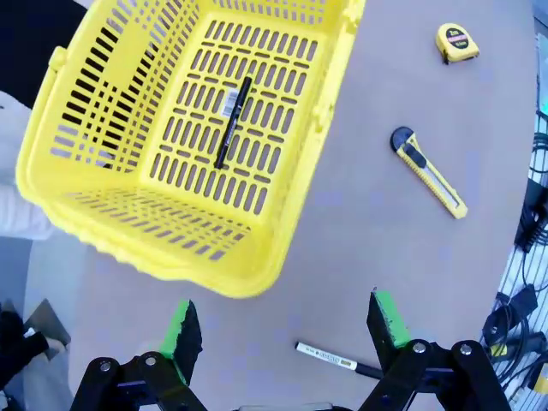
Tell me how far into the scene the slim black pen at 233,122 sits, measured from the camera. Use centimetres. Don't use digits.
Answer: thirty-eight centimetres
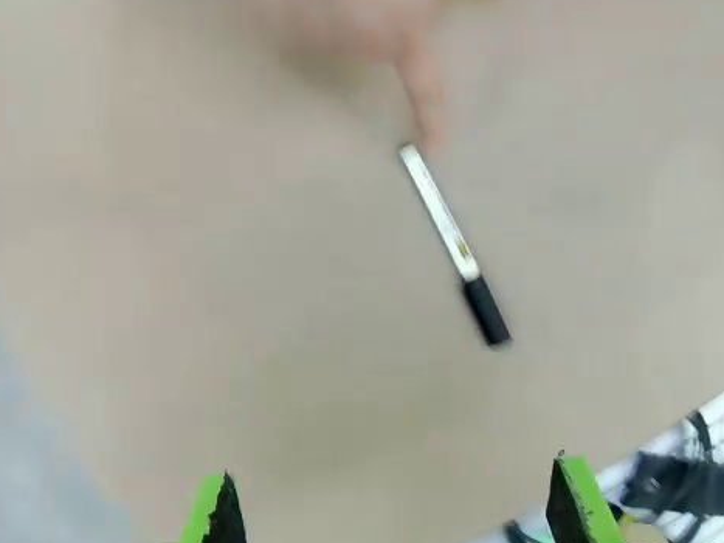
Tell me how far into the scene pixel 154,405 sits, measured from the camera. Use centimetres. Don't use digits.
Answer: thirty-six centimetres
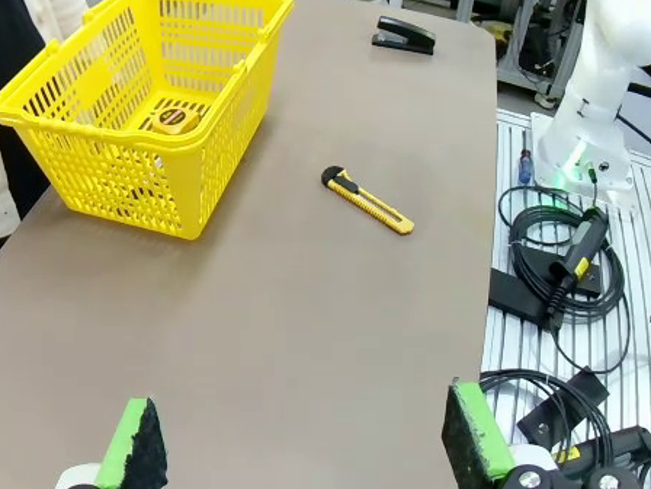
Tell me how far into the scene the small yellow-and-black tape measure at 170,115 sits, measured from the camera. Use centimetres. Don't use digits.
Answer: seventy-five centimetres
